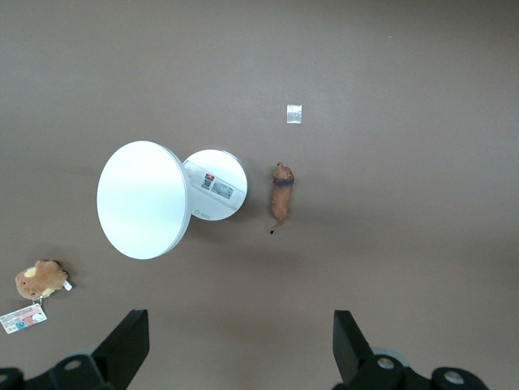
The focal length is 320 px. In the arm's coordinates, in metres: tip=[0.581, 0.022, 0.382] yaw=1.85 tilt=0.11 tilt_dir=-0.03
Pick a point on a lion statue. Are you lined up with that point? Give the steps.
Lion statue: pixel (280, 195)
Spot straight below the gripper: (263, 191)
Error right in the picture: about 0.029 m
Error up in the picture: about 0.002 m
Picture right, in the arm's axes = (cos(yaw), sin(yaw)) = (cos(1.85), sin(1.85)) = (-0.276, 0.961)
Picture up, in the arm's axes = (-sin(yaw), cos(yaw)) = (-0.961, -0.276)
Move = error right * picture right + error up * picture up = 0.029 * (-0.276, 0.961) + 0.002 * (-0.961, -0.276) = (-0.010, 0.027) m
New position = tip + move = (0.581, 0.022) + (-0.010, 0.027) = (0.571, 0.049) m
Length of the move = sqrt((-0.010)^2 + 0.027^2) = 0.029 m
Lined up (within 0.02 m)? 0.029 >= 0.02, so no
